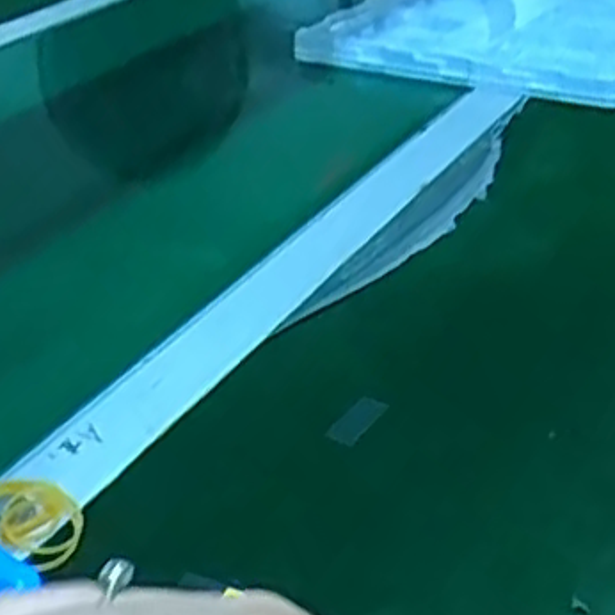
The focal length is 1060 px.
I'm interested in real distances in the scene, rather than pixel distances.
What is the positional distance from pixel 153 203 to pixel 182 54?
0.350 metres

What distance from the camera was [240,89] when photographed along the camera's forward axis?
1811 mm

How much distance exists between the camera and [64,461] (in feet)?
1.466

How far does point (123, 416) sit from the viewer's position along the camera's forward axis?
0.467 meters

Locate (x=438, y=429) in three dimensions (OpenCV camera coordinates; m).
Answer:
(0.059, 0.055, 0.473)

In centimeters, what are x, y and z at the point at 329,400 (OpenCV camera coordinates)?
(1.0, 4.3, 48.3)

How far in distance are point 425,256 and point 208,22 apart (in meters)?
1.225

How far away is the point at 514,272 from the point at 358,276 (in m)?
0.090

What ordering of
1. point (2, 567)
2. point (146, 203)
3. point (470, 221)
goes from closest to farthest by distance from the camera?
point (2, 567) < point (470, 221) < point (146, 203)

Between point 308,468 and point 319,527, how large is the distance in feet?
0.119

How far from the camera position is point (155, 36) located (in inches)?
67.32

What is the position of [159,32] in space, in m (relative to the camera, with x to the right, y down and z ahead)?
(-0.232, -0.430, 1.711)

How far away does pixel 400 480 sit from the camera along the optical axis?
44.6 cm

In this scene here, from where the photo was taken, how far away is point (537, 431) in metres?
0.461

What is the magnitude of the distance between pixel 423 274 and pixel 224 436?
17.5cm

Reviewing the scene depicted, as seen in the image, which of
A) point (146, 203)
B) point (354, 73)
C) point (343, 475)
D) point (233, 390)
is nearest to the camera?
point (343, 475)

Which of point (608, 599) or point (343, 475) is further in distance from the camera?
point (343, 475)

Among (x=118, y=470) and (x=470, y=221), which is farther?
(x=470, y=221)

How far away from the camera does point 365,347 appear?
53.1 cm

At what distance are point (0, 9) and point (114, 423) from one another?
67.20 inches

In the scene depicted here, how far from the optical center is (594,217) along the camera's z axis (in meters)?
0.591

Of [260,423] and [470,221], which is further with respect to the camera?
[470,221]

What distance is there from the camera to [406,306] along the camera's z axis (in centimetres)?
56.0
